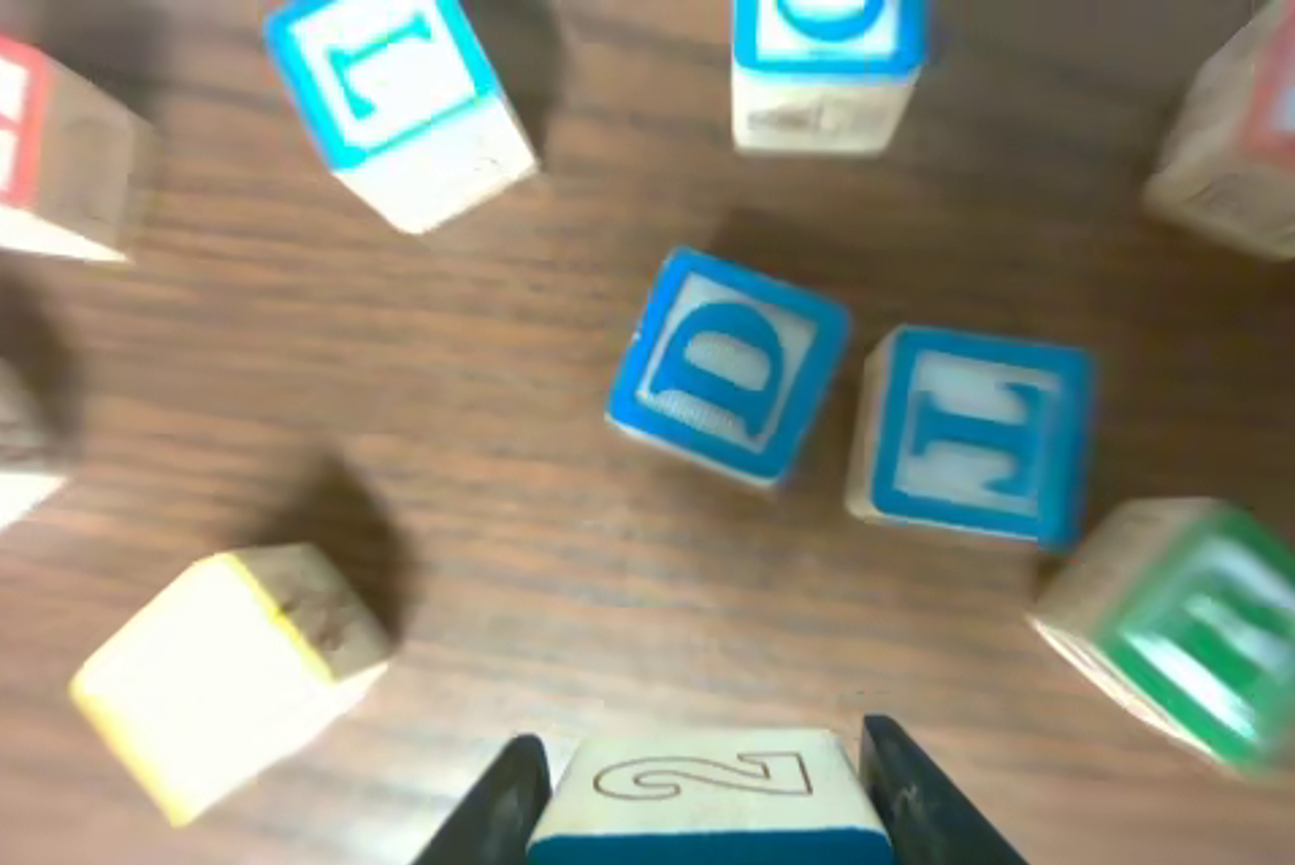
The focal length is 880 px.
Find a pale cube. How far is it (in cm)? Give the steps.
Position in the image: (386, 69)
Opposite edges: (314, 140), (486, 54)
Apparent span = √((486 − 314)² + (140 − 54)²) = 192 px
Actual span ≈ 3.2 cm
Depth = focal length × actual span ÷ apparent span = 880 × 3.2 ÷ 192 = 14.7 cm
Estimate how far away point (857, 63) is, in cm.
14.0
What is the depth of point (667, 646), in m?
0.169
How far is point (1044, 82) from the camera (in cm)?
16.9
